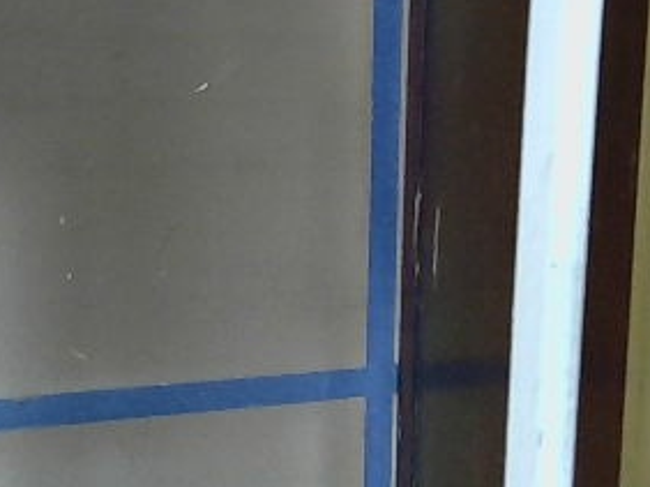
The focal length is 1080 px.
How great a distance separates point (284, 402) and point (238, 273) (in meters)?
0.05

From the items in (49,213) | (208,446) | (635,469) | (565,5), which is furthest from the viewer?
(208,446)

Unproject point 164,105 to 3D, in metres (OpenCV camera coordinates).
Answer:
(-0.049, -0.043, 0.336)

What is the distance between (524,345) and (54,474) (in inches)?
7.89

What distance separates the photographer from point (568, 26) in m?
0.19

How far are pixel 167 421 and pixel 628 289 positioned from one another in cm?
18.8

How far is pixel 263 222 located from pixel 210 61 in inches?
2.13

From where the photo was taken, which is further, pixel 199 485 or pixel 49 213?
pixel 199 485

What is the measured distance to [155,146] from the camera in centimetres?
33.8

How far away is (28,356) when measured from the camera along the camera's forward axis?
1.116ft

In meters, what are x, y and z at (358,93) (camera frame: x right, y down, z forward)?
(0.011, -0.049, 0.348)

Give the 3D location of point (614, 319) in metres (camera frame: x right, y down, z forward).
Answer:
(0.059, 0.016, 0.217)

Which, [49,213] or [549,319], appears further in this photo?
[49,213]

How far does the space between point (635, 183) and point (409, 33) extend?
0.15 m

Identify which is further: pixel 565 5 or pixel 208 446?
pixel 208 446

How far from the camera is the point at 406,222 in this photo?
0.35 meters

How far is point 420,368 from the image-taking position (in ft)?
1.15

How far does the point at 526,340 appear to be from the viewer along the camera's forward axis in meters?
0.20

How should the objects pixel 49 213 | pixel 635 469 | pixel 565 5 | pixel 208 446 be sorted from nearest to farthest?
pixel 565 5 < pixel 635 469 < pixel 49 213 < pixel 208 446

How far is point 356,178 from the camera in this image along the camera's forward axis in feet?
1.16

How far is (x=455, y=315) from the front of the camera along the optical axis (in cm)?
32.2

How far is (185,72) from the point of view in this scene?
13.21 inches

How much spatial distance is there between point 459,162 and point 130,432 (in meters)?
0.14
